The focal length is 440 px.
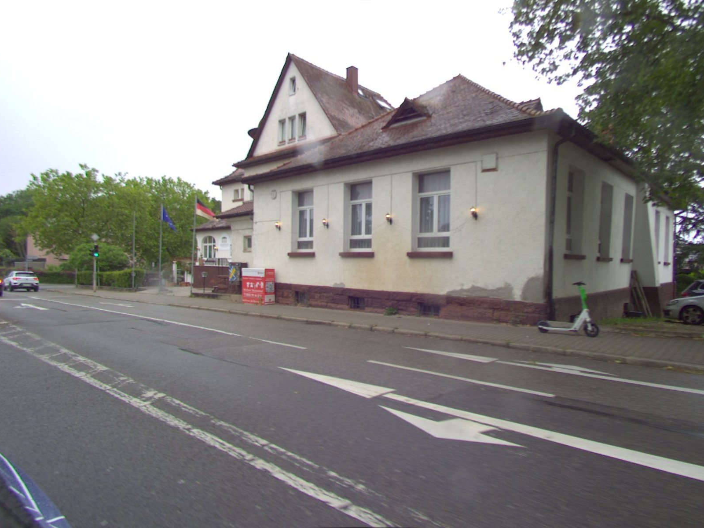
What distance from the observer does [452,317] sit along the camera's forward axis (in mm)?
12415

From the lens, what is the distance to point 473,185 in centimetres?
1201

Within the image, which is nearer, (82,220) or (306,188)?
(306,188)

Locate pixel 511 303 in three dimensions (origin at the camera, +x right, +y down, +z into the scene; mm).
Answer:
(4132, 1005, 11236)

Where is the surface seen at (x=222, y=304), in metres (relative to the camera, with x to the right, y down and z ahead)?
(-5.53, 1.70, 19.06)

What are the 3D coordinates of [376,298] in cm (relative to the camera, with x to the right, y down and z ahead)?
(82, 111, 1448)

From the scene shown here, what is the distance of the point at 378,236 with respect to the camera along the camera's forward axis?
14.4 m

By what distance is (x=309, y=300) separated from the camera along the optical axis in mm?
16829

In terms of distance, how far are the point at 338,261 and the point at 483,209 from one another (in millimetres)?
5849

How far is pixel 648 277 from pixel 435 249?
984 cm

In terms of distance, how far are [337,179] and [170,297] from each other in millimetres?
13884

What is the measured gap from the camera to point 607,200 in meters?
14.9

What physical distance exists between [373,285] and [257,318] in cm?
393

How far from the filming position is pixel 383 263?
14.3 meters

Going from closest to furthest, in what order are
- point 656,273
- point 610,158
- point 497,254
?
point 497,254 < point 610,158 < point 656,273

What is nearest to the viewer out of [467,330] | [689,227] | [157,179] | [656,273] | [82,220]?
[467,330]

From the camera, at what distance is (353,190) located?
626 inches

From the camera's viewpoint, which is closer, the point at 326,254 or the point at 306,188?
the point at 326,254

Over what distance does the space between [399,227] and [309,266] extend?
15.0 ft

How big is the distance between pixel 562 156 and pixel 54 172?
4473 centimetres

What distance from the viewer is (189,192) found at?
50.5 meters

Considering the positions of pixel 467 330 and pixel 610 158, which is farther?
pixel 610 158

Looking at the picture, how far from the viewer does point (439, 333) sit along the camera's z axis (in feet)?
32.7
